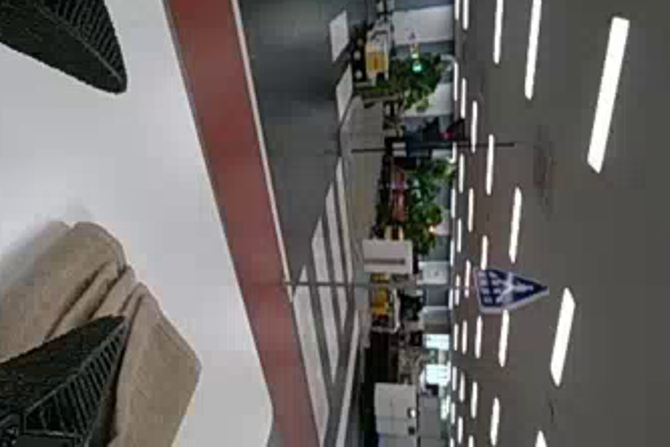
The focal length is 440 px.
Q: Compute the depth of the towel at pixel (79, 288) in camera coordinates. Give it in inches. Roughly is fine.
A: Around 13 in.
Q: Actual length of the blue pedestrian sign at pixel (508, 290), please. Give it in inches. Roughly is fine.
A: I'd say 19 in.
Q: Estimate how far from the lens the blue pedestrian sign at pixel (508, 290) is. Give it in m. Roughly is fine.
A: It's 3.17 m away.
